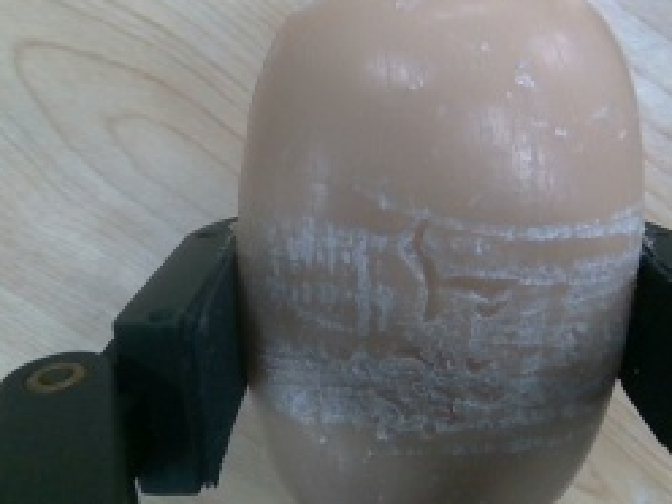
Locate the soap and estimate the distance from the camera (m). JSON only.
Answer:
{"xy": [443, 253], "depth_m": 0.068}

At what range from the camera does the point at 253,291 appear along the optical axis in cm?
8.1

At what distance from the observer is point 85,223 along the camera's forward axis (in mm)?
134

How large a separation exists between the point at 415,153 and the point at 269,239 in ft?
0.073

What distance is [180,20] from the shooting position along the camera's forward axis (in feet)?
0.388

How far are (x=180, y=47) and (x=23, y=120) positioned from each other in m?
0.036

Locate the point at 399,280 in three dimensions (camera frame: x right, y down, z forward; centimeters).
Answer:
(0.8, 0.3, 7.0)

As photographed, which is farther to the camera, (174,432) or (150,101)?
(150,101)

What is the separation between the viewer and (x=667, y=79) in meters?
0.116

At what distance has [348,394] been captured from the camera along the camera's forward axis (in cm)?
7.7

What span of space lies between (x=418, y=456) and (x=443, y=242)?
0.030m

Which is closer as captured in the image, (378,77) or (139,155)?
(378,77)

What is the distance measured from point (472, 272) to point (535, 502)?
1.47 inches

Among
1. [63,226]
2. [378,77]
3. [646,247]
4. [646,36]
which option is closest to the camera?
[378,77]

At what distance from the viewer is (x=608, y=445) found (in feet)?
0.491

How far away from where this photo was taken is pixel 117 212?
133 millimetres

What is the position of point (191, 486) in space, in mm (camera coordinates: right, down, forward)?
(-18, 29, 75)

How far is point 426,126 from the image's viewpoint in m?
0.064
